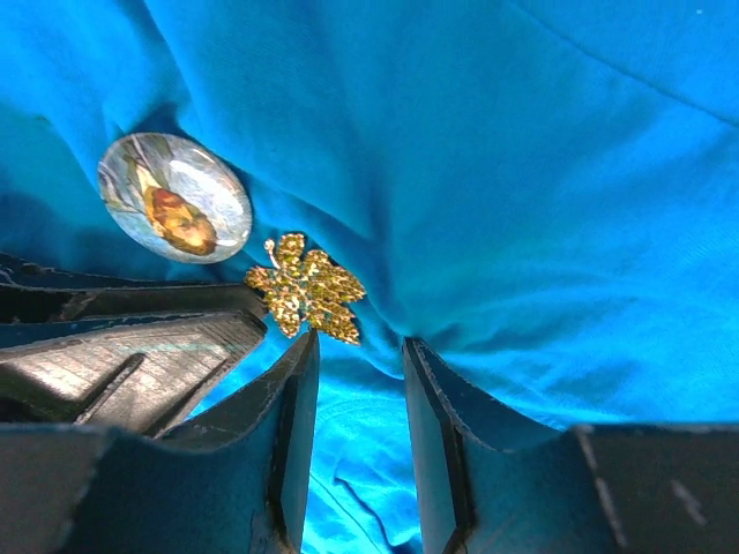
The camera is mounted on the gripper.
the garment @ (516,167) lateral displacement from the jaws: 0.04 metres to the right.
